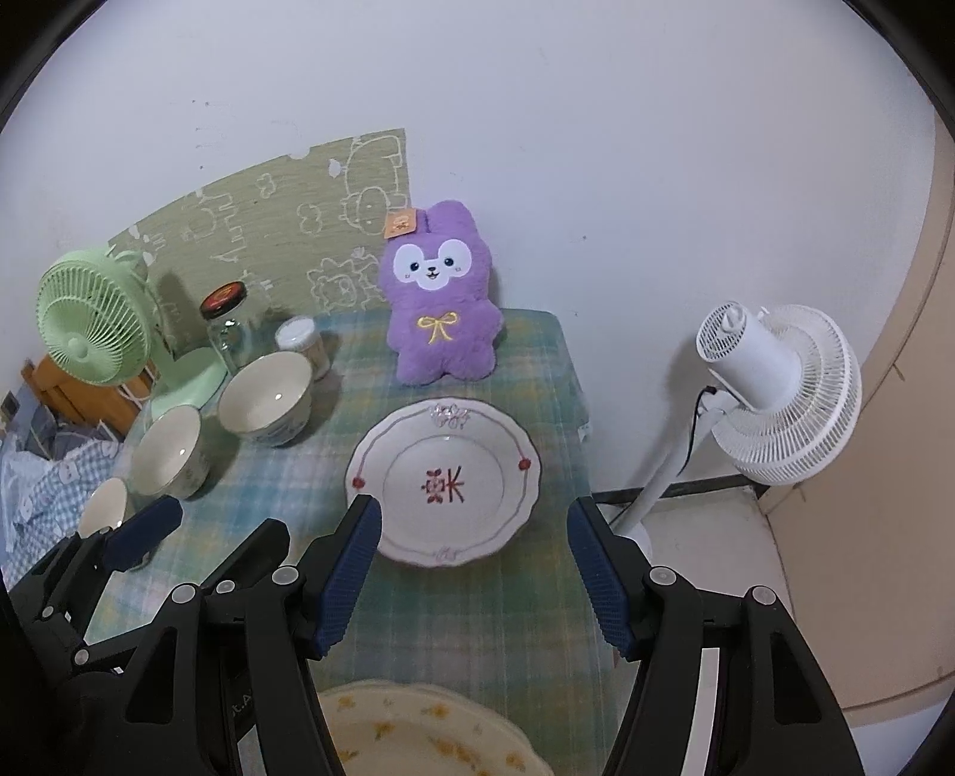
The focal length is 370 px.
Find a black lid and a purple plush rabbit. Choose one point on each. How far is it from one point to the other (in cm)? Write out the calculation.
Black lid: at (224, 298), depth ≈ 37.1 cm
Purple plush rabbit: at (442, 305), depth ≈ 38.7 cm
Gap in the image plane ≈ 28.3 cm
Depth gap = 38.7 - 37.1 = 1.6 cm
Straight-line distance = sqrt(gap in the image plane^2 + depth gap^2) = sqrt(28.3^2 + 1.6^2) = 28.3 cm
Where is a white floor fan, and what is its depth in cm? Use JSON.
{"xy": [776, 394], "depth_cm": 37.6}
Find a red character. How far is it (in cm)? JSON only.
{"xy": [445, 481], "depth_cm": 34.1}
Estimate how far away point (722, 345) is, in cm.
38.5
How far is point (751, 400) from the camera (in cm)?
40.8
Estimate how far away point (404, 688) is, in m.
0.194
